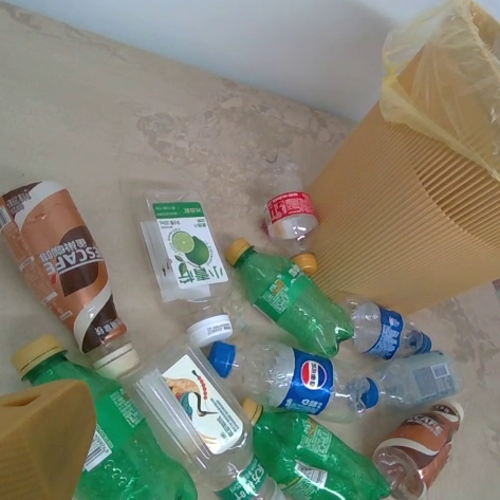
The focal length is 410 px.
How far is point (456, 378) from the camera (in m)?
0.497
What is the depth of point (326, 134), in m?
0.724
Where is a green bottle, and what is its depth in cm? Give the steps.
Location: (279, 289)
Endpoints: (232, 243), (338, 346)
Size in the image = √((338 − 232)² + (346 − 243)²) = 148 px
Real size ≈ 15.6 cm
Distance from the camera = focal length × real size ÷ size in the image = 410 × 15.6 ÷ 148 = 43.2 cm
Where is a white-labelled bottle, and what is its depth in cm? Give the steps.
Location: (279, 375)
Endpoints: (283, 408), (301, 351)
Size in the image = √((301 − 283)² + (408 − 351)²) = 60 px
Real size ≈ 5.4 cm
Distance from the camera = focal length × real size ÷ size in the image = 410 × 5.4 ÷ 60 = 36.9 cm
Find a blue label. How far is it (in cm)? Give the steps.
Location: (308, 394)
Endpoints: (302, 411), (315, 356)
Size in the image = √((315 − 302)² + (411 − 356)²) = 57 px
Real size ≈ 5.1 cm
Distance from the camera = focal length × real size ÷ size in the image = 410 × 5.1 ÷ 57 = 36.7 cm
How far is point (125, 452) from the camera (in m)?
0.264
